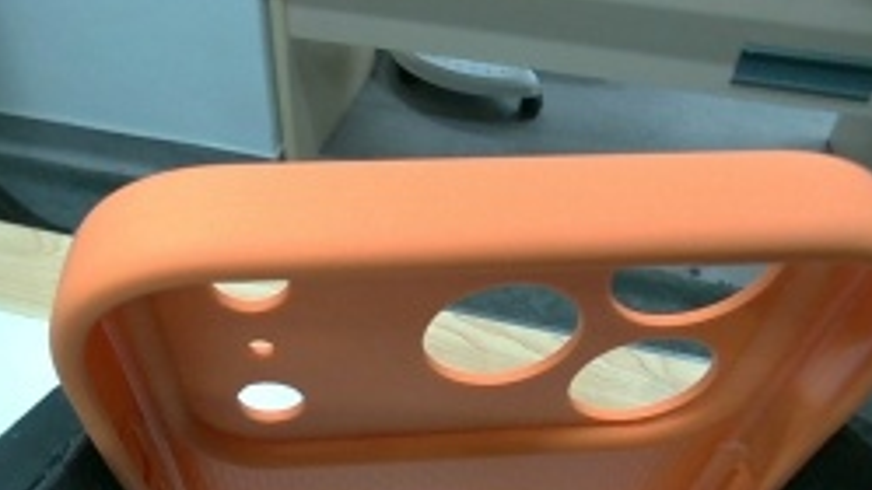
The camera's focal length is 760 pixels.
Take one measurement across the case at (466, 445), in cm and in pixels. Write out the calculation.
Physical span ≈ 6.9 cm
Edge pixels: (102, 454), (830, 437)
Span in pixels = √((830 − 102)² + (454 − 437)²) = 728 px
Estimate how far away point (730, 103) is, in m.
1.859
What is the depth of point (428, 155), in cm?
169.3
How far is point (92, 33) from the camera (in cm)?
145.5
